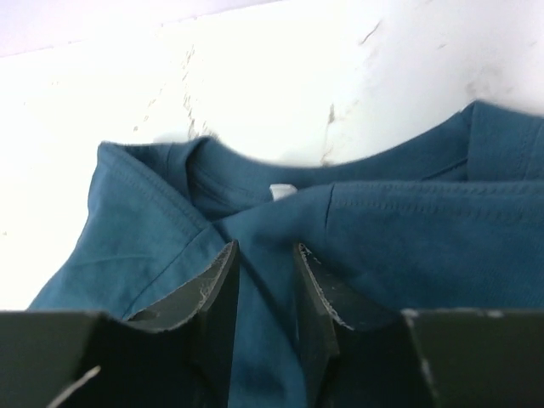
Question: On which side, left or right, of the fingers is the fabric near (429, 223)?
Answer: right

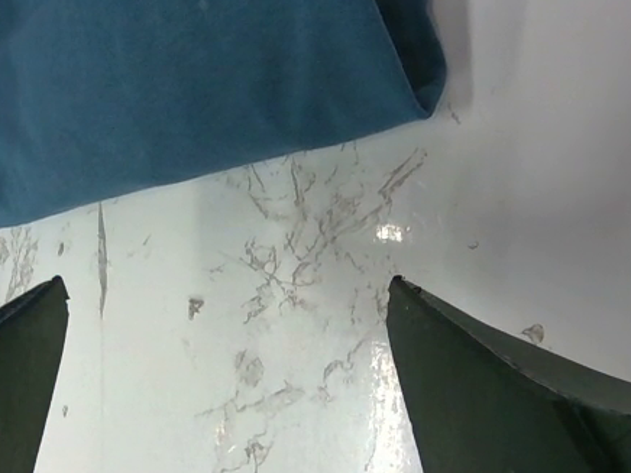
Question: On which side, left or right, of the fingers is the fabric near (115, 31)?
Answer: left

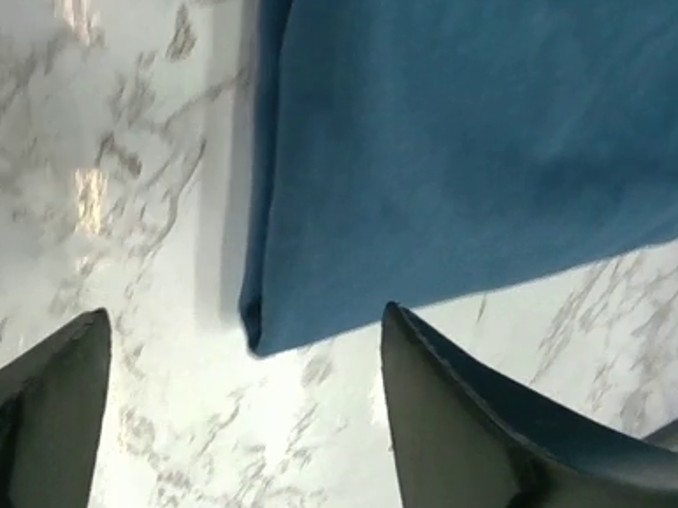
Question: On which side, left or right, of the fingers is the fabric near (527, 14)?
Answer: right

